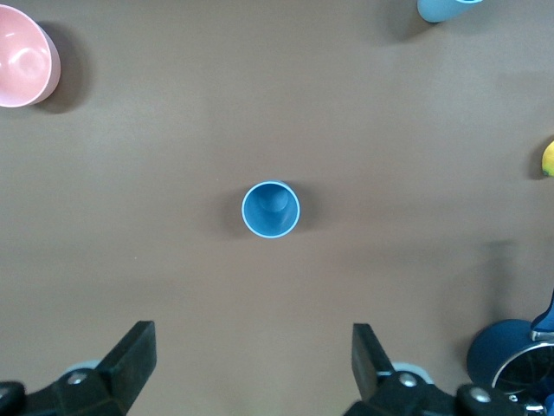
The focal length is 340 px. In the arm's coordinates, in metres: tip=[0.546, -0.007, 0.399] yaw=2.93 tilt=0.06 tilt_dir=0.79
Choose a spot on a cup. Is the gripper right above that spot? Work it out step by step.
Cup: pixel (270, 204)
Going straight down, the gripper lands at: (277, 205)
Offset right in the picture ≈ -0.013 m
Offset up in the picture ≈ 0.003 m
Picture right, in the arm's axes = (cos(yaw), sin(yaw)) = (cos(2.93), sin(2.93)) = (-0.978, 0.210)
Picture up, in the arm's axes = (-sin(yaw), cos(yaw)) = (-0.210, -0.978)
Move = offset right × picture right + offset up × picture up = -0.013 × (-0.978, 0.210) + 0.003 × (-0.210, -0.978) = (0.012, -0.006) m
New position = tip + move = (0.546, -0.007) + (0.012, -0.006) = (0.558, -0.013) m
Length of the move = √(0.012² + (-0.006)²) = 0.013 m
Lined up (within 0.02 m)? 0.013 < 0.02, so yes
